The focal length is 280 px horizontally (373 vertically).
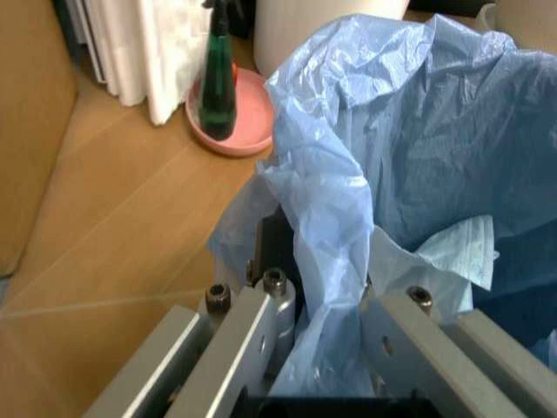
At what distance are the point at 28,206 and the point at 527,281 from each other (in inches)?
22.67

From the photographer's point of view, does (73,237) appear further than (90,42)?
No

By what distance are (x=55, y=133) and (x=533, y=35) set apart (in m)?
1.18

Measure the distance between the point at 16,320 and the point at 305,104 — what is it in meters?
0.46

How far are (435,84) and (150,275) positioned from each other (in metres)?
0.41

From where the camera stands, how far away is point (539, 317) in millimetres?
173

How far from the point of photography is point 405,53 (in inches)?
5.10

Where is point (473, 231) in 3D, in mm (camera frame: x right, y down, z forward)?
(134, 10, 189)

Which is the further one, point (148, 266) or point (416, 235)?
point (148, 266)

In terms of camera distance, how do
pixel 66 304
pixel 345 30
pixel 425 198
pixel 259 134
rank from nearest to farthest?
pixel 345 30, pixel 425 198, pixel 66 304, pixel 259 134

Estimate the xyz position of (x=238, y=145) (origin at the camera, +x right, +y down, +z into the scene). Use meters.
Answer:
(-0.078, -0.099, 0.573)

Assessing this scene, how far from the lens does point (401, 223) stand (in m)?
0.20

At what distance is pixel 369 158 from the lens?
6.73 inches

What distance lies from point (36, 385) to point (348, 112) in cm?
43.2

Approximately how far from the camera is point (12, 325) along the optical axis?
363mm

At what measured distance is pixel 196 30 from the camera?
0.55 meters

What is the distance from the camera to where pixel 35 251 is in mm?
412

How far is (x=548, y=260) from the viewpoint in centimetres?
17.2

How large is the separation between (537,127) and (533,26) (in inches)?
36.34

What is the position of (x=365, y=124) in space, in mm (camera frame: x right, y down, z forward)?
(48, -35, 150)

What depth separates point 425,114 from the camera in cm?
16.3

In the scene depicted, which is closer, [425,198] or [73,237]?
[425,198]

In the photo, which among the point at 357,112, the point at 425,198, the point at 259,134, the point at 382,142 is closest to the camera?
the point at 357,112
